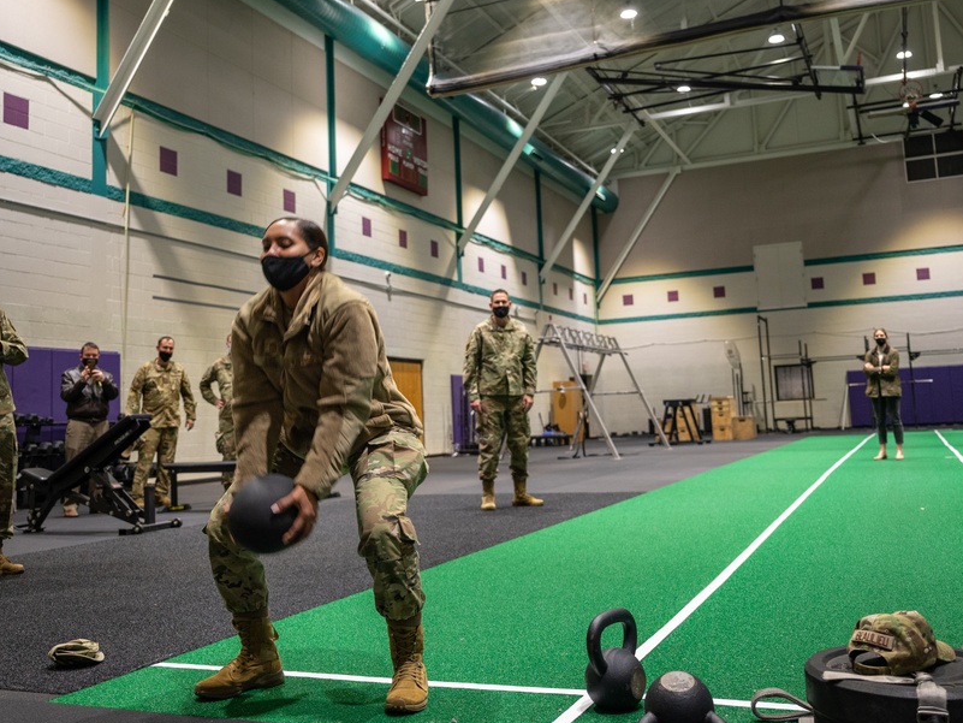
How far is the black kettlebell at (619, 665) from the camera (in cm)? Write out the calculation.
Edges: (611, 608), (617, 713)
True size: about 28.9 cm
Apparent size = sqrt((617 - 611)^2 + (713 - 608)^2) = 105 px
Focal length: about 820 px
Depth = focal length * true size / apparent size = 820 * 28.9 / 105 = 225.7 cm
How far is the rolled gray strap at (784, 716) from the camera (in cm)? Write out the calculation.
Edges: (750, 708), (813, 708)
True size: about 16.1 cm
Apparent size = 813 - 750 = 63 px
Depth = focal length * true size / apparent size = 820 * 16.1 / 63 = 209.6 cm
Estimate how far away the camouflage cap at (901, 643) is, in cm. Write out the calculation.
Edges: (849, 661), (954, 649)
True size: about 22.5 cm
Apparent size = sqrt((954 - 849)^2 + (661 - 649)^2) = 106 px
Depth = focal length * true size / apparent size = 820 * 22.5 / 106 = 174.1 cm
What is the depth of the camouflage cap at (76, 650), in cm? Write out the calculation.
Edges: (47, 655), (104, 655)
True size: about 20.6 cm
Apparent size = 104 - 47 = 57 px
Depth = focal length * true size / apparent size = 820 * 20.6 / 57 = 296.4 cm
